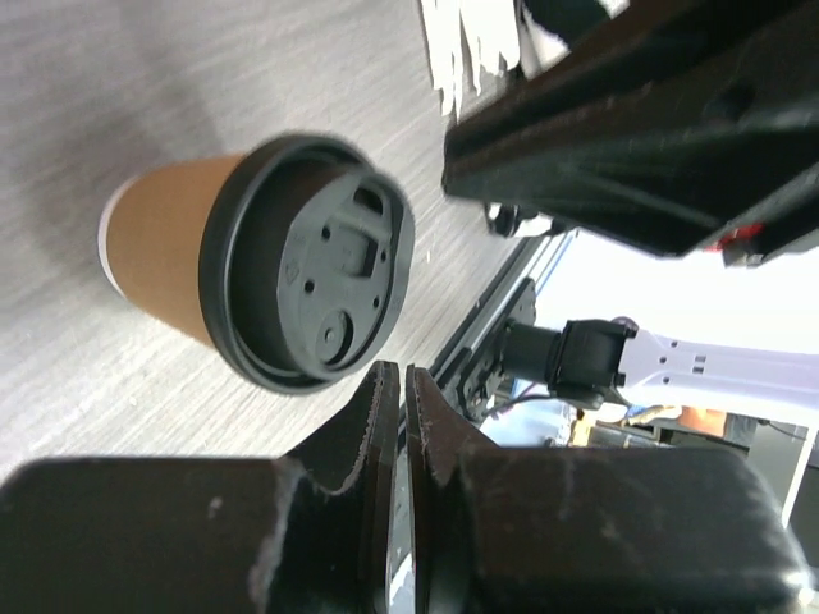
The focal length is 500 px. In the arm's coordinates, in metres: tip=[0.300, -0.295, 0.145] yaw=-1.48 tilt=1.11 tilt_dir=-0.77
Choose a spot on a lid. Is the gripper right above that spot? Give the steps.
Lid: pixel (309, 262)
Going straight down, the gripper lands at: (324, 353)
Gap right in the image ≈ -0.009 m
Gap up in the image ≈ 0.032 m
Image right, in the arm's axes = (cos(yaw), sin(yaw)) = (cos(-1.48), sin(-1.48)) = (0.091, -0.996)
Image up, in the arm's axes = (-sin(yaw), cos(yaw)) = (0.996, 0.091)
Move = gap right · image right + gap up · image up = -0.009 · (0.091, -0.996) + 0.032 · (0.996, 0.091) = (0.031, 0.012) m
New position = tip + move = (0.300, -0.295) + (0.031, 0.012) = (0.331, -0.283) m
Length of the move = √(0.031² + 0.012²) = 0.033 m
Lined up (within 0.02 m)? 0.033 ≥ 0.02, so no
